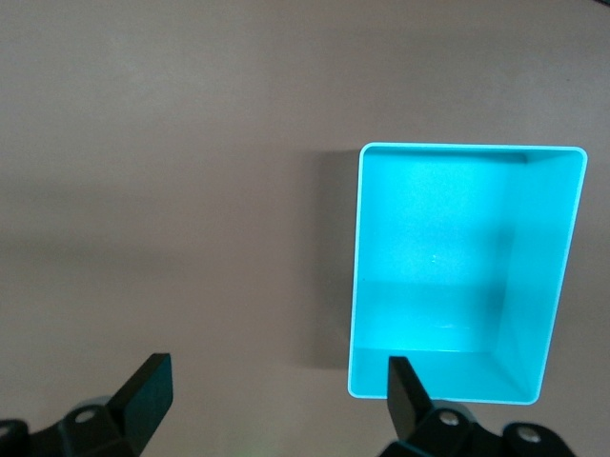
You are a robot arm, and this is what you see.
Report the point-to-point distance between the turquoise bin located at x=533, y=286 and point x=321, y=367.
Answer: 12.7 in
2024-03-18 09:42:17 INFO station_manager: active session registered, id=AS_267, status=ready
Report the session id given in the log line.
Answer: The session id is AS_267.
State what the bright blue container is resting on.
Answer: A plain greyish-brown surface
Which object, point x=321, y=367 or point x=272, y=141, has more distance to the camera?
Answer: point x=321, y=367
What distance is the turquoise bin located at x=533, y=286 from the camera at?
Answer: 17.6 in
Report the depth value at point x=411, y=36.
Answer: 18.2 in
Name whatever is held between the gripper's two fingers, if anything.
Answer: Nothing
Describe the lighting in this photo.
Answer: The lighting is soft and somewhat dim, with faint shadows and dull reflections.
